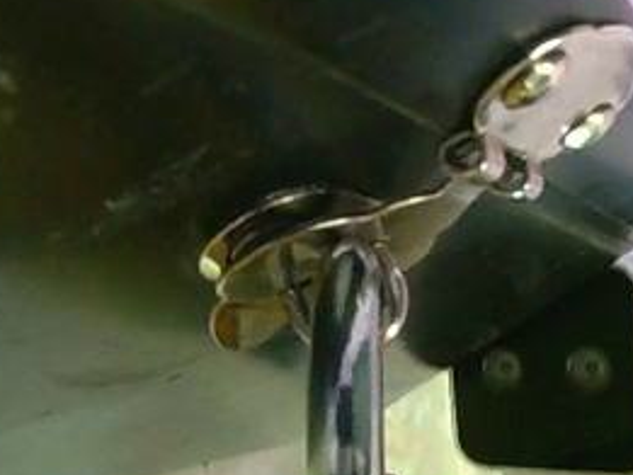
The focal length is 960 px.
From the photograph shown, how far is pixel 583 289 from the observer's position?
189 mm

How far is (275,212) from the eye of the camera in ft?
0.29

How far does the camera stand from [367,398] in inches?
2.92

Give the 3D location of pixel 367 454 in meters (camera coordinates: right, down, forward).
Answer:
(0.004, 0.016, 0.073)

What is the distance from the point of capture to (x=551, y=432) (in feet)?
0.64

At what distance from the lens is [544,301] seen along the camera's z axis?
0.19 meters

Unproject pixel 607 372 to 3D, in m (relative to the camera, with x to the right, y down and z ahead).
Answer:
(0.058, 0.027, 0.189)

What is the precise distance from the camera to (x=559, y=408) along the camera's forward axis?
194 millimetres

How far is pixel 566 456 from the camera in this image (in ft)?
0.64

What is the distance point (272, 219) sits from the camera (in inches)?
3.50
